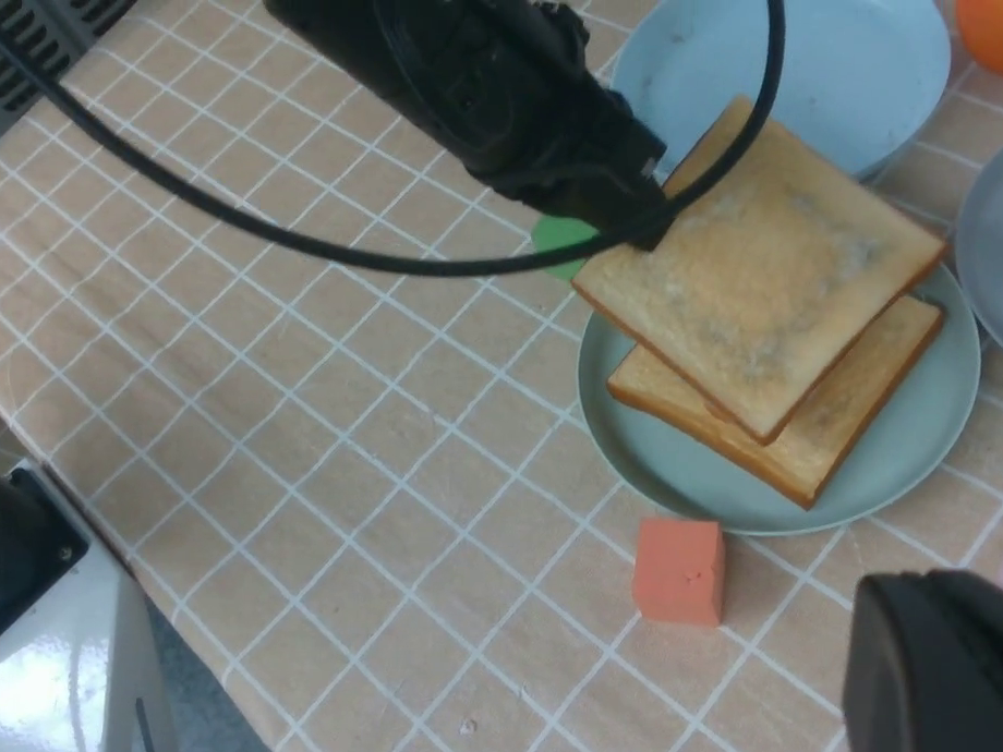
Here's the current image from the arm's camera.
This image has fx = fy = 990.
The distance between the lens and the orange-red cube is 42 cm.
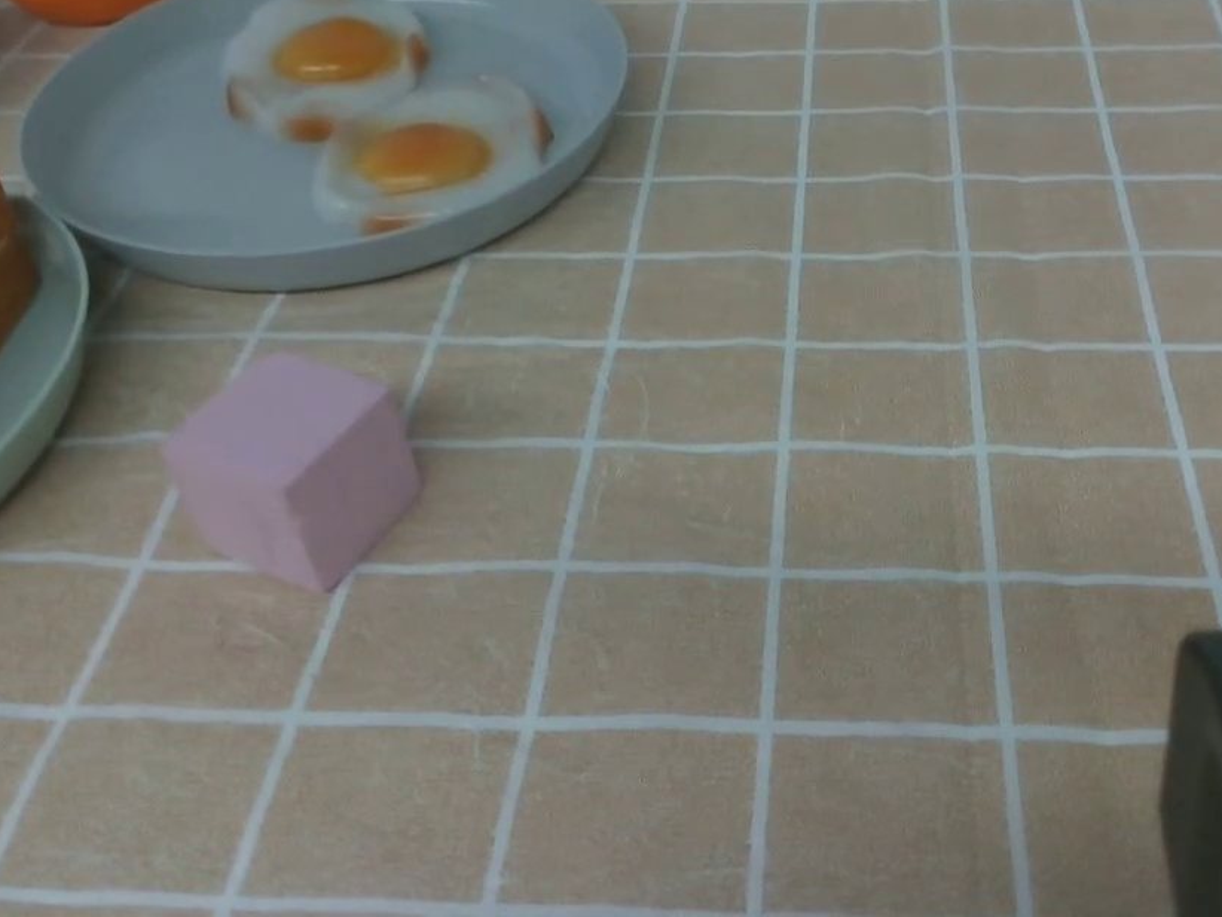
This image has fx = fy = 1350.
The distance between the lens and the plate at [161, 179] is 42 cm.
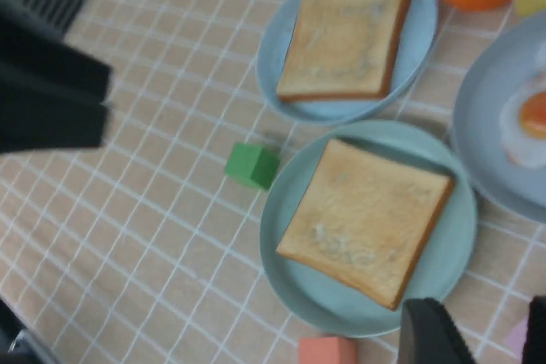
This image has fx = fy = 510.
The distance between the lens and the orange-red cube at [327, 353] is 38 cm.
